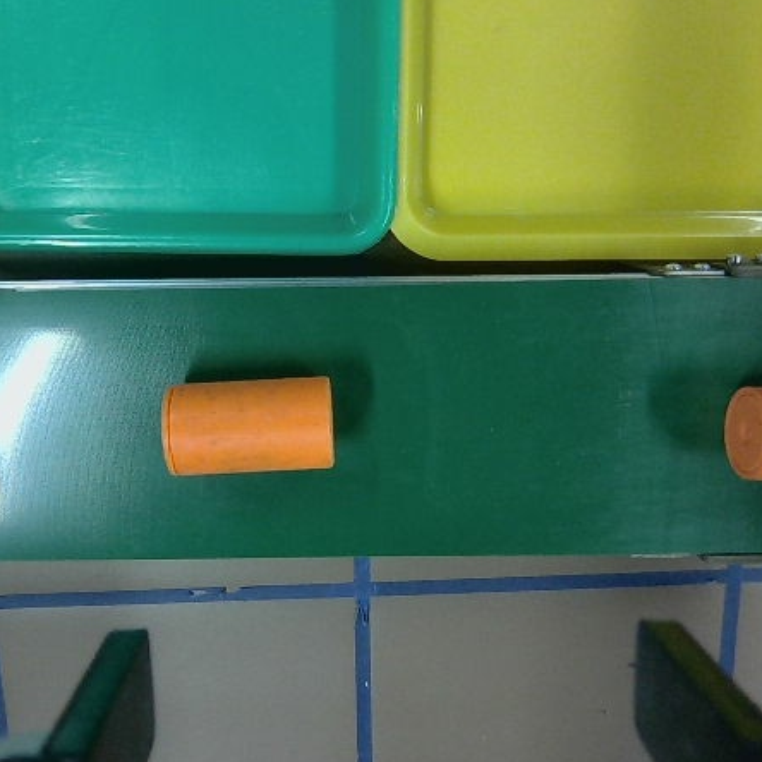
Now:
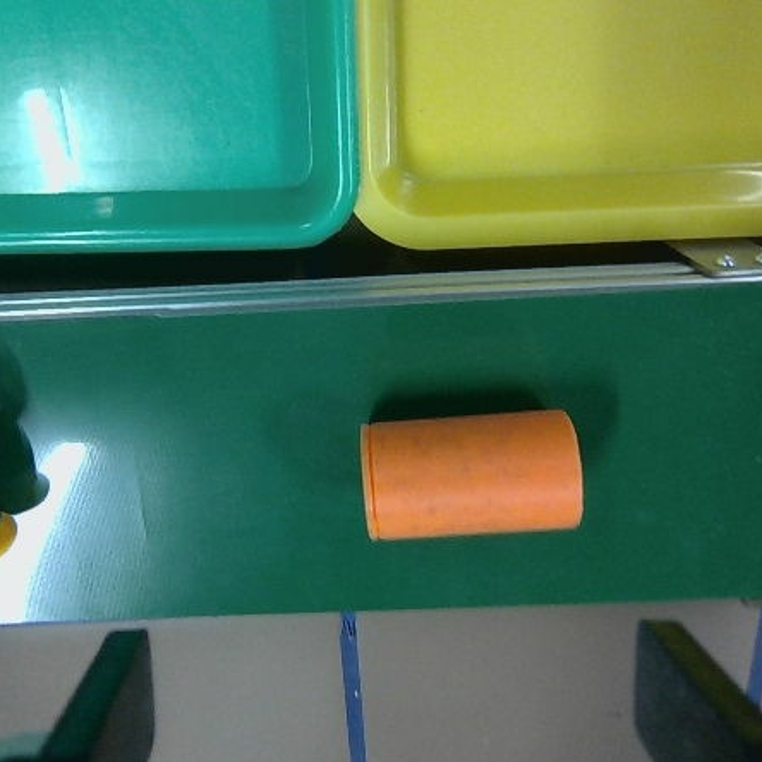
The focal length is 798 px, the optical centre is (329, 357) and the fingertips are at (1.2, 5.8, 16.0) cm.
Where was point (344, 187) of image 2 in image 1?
[382, 211]
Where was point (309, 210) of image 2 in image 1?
[352, 227]
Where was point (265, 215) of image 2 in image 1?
[311, 229]
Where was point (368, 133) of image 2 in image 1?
[404, 171]
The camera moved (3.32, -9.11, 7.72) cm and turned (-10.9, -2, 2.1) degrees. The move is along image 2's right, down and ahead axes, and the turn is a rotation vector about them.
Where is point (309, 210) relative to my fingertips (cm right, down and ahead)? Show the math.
Same point in image 1: (352, 227)
Lens distortion: small
With the camera's turn undone = (352, 227) rotated by (10.9, 2, -2.1) degrees = (374, 62)
Disparity in y = 62 - 210 = -148 px
Pixels from centre = 62 - 357 = -295 px
Depth = (focal length * move down - pixels from centre * move ahead) / disparity = (798 * (-9.11) - (-295) * 7.72) / (-148) = (-7269.78 - (-2277.4)) / (-148) = -4992.38 / (-148) = 33.7 cm
Right of the camera = (x - centre x) * depth / focal length = (309 - 329) * 33.7 / 798 = -0.8 cm
Down from the camera = (y - centre y) * depth / focal length = (210 - 357) * 33.7 / 798 = -6.2 cm
Offset = (right, down, depth) - fingertips = (-0.8, -6.2, 33.7) - (1.2, 5.8, 16.0) = (-2.0, -12.0, 17.7) cm
Would closing now pinch that exact spot? no
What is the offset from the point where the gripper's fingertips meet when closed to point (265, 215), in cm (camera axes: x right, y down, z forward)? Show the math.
Same point in image 1: (311, 229)
Lens distortion: small
With the camera's turn undone = (311, 229) rotated by (10.9, 2, -2.1) degrees = (331, 67)
Disparity in y = 67 - 215 = -148 px
Pixels from centre = 67 - 357 = -290 px
Depth = (focal length * move down - pixels from centre * move ahead) / disparity = (798 * (-9.11) - (-290) * 7.72) / (-148) = (-7269.78 - (-2238.8)) / (-148) = -5030.98 / (-148) = 34.0 cm
Right of the camera = (x - centre x) * depth / focal length = (265 - 329) * 34.0 / 798 = -2.7 cm
Down from the camera = (y - centre y) * depth / focal length = (215 - 357) * 34.0 / 798 = -6.1 cm
Offset = (right, down, depth) - fingertips = (-2.7, -6.1, 34.0) - (1.2, 5.8, 16.0) = (-3.9, -11.9, 18.0) cm
Would closing now pinch that exact spot? no
